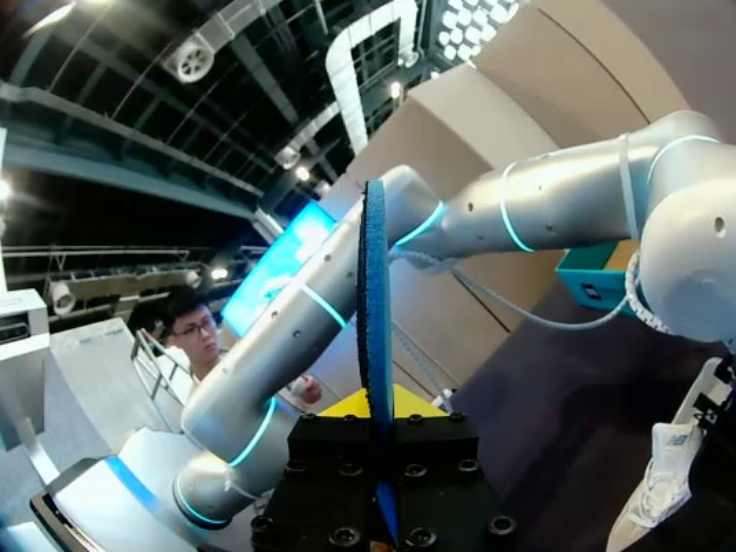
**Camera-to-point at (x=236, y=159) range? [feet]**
approx. 18.7 feet

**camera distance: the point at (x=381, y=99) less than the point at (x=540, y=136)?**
no

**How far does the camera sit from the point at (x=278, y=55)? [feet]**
approx. 12.7 feet

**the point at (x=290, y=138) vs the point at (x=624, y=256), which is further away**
the point at (x=290, y=138)

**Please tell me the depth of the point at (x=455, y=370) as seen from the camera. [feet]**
approx. 6.6 feet

